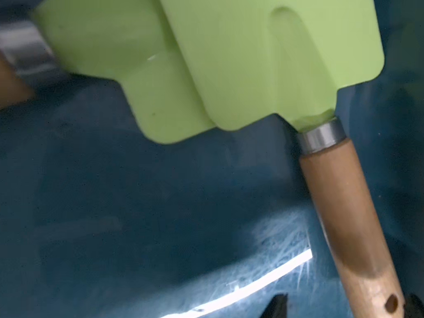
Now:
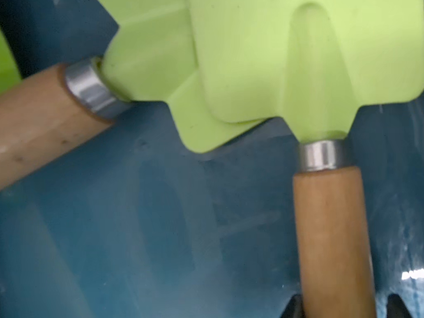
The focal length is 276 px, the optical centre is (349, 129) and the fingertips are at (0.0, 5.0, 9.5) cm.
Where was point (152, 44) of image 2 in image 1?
[109, 13]
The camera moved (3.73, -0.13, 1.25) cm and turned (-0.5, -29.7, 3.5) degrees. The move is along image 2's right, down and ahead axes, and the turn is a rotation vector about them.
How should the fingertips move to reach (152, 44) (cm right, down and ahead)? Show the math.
Match in image 1: (109, 13)
Lens distortion: small
Without the rotation = (109, 13) rotated by (0.5, 29.7, -3.5) degrees = (289, 45)
Disparity in x = 289 - 152 = 137 px
Pixels from centre = 289 - 349 = -60 px
Depth = (focal length * move right - pixels from centre * move ahead) / disparity = (276 * 3.73 - (-60) * 1.25) / 137 = (1029.48 - (-75)) / 137 = 1104.48 / 137 = 8.1 cm
Right of the camera ~ -5.7 cm
Down from the camera ~ -2.3 cm
From the fingertips = (right, down, depth) - fingertips = (-5.7, -2.3, 8.1) - (0.0, 5.0, 9.5) = (-5.7, -7.3, -1.4) cm
Between the fingers? no
